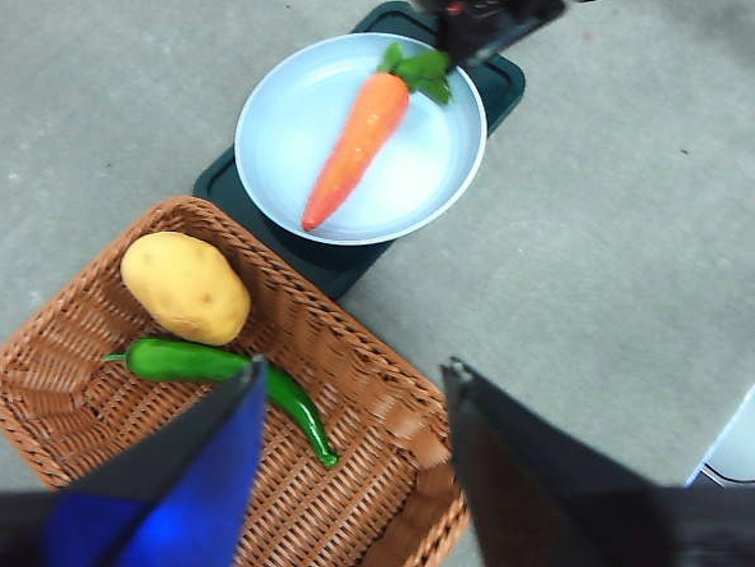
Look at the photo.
Tell the distance of the fingers tips to the potato at (186, 288).

approximately 0.269 meters

